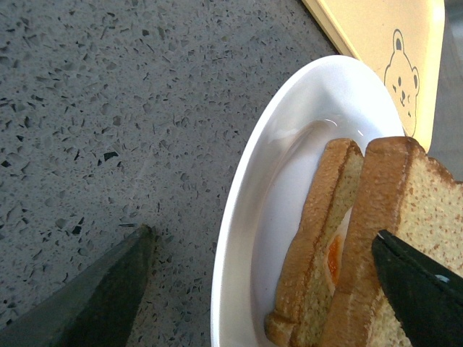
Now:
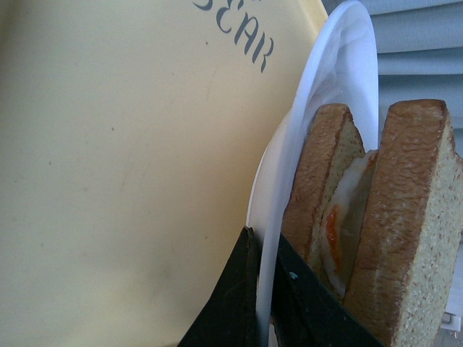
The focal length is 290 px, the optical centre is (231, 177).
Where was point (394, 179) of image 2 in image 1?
moved
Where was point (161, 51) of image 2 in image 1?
out of view
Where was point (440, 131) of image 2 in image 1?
moved
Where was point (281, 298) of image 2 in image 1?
on the gripper
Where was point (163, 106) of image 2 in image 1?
out of view
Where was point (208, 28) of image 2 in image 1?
out of view
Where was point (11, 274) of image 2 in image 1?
out of view
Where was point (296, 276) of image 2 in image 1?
on the gripper
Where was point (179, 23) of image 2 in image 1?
out of view
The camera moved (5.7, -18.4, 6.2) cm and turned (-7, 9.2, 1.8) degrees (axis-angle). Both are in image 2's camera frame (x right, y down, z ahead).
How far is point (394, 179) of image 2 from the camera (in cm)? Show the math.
Same point in image 1: it moved, so can't triangulate
Depth: about 10.2 cm
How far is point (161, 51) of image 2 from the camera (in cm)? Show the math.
Same point in image 1: out of view, so can't triangulate
Depth: about 10.8 cm
